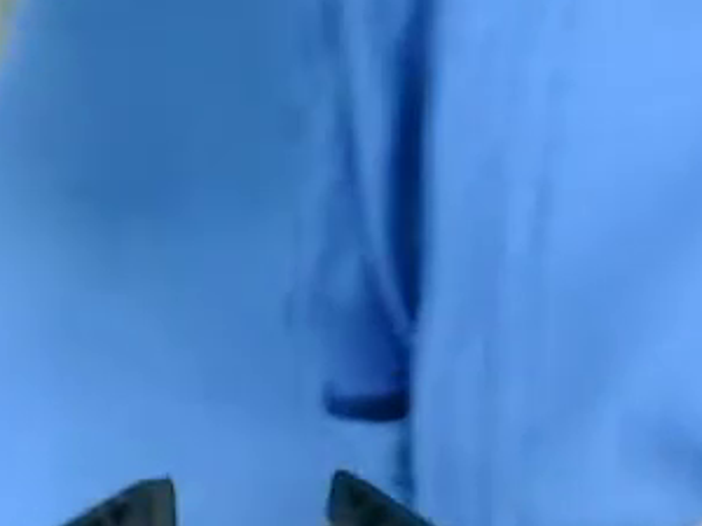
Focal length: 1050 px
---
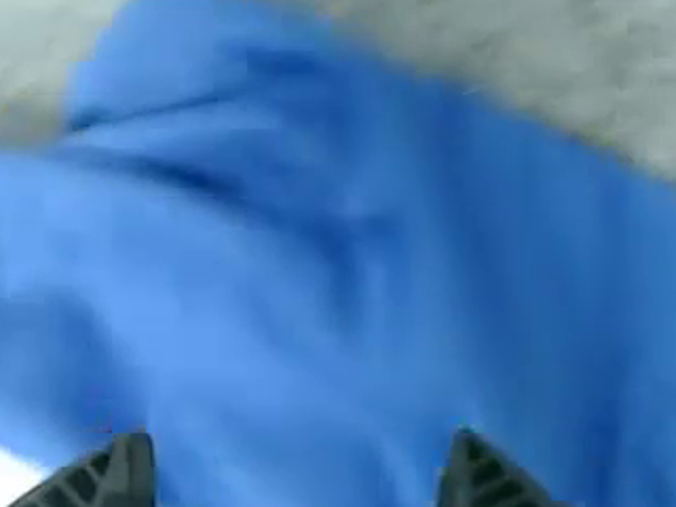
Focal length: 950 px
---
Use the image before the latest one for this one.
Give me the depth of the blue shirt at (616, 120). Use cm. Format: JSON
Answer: {"answer_cm": 15.0}
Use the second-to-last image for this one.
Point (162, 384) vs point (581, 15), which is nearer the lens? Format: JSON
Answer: {"answer": "point (581, 15)"}
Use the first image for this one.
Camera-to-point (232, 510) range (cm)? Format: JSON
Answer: {"answer_cm": 18.2}
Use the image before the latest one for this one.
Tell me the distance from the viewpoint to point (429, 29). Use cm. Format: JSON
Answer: {"answer_cm": 15.6}
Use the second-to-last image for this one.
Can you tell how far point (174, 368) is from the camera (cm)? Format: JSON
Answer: {"answer_cm": 17.6}
